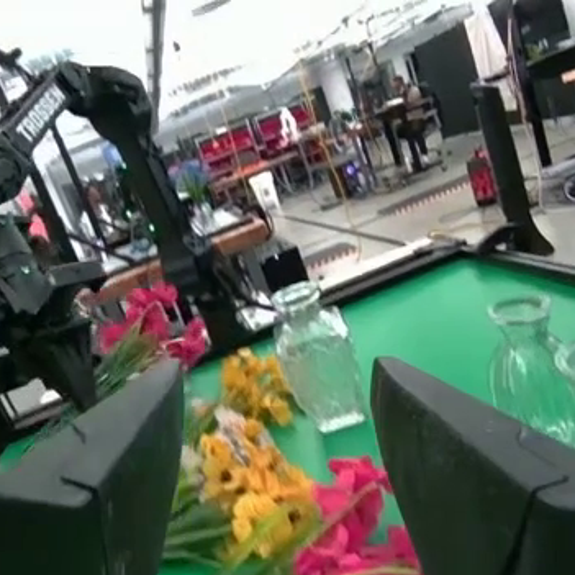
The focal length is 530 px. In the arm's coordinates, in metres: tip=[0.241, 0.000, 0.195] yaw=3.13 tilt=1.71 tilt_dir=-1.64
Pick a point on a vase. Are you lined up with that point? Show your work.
Vase: pixel (313, 335)
Spot straight below the gripper: below the image
Gap right in the image ≈ 0.024 m
Gap up in the image ≈ 0.339 m
Image right, in the arm's axes = (cos(yaw), sin(yaw)) = (cos(3.13), sin(3.13)) = (-1.000, 0.012)
Image up, in the arm's axes = (-sin(yaw), cos(yaw)) = (-0.012, -1.000)
Move = gap right * image right + gap up * image up = 0.024 * (-1.000, 0.012) + 0.339 * (-0.012, -1.000) = (-0.028, -0.339) m
Goal = tip + move = (0.241, 0.000) + (-0.028, -0.339) = (0.213, -0.339) m
Length of the move = sqrt((-0.028)^2 + (-0.339)^2) = 0.340 m
Lined up (within 0.02 m)? 0.340 >= 0.02, so no
